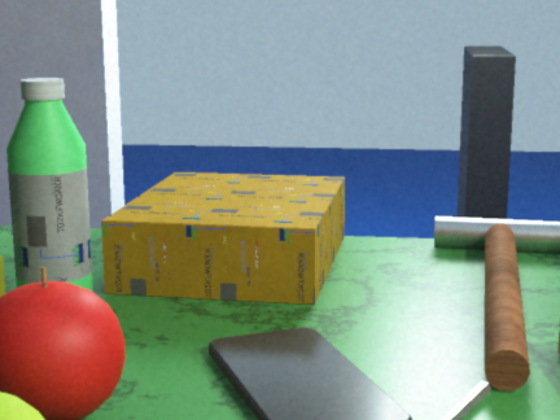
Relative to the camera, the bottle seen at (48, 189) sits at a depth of 67.3 cm.
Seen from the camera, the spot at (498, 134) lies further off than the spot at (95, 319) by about 190.6 cm.
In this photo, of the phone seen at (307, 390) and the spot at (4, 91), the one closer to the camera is the phone seen at (307, 390).
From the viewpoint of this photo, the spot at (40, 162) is 66.8 cm away.
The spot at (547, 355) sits 58.9 cm from the camera.
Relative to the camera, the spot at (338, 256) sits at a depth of 81.2 cm.
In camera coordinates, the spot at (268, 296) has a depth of 68.9 cm.
